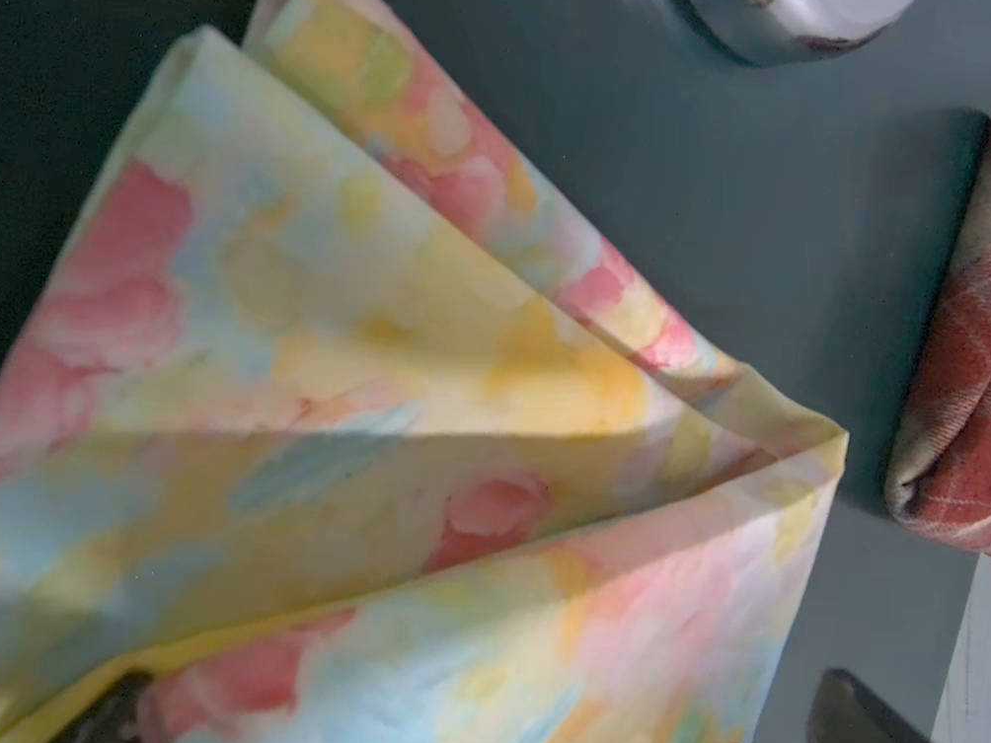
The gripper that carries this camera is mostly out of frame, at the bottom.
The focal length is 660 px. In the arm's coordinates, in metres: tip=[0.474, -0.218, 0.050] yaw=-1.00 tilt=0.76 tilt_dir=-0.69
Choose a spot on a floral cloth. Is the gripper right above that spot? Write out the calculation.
Floral cloth: at (369, 473)
Spot straight below the gripper: (459, 693)
Gap right in the image ≈ -0.003 m
Gap up in the image ≈ 0.029 m
Image right, in the arm's axes = (cos(yaw), sin(yaw)) = (cos(-1.00), sin(-1.00)) = (0.540, -0.841)
Image up, in the arm's axes = (-sin(yaw), cos(yaw)) = (0.841, 0.540)
Move = gap right · image right + gap up · image up = -0.003 · (0.540, -0.841) + 0.029 · (0.841, 0.540) = (0.023, 0.018) m
Target = tip + move = (0.474, -0.218) + (0.023, 0.018) = (0.497, -0.200) m
Length of the move = √(0.023² + 0.018²) = 0.029 m
Lined up (within 0.02 m)? 0.029 ≥ 0.02, so no
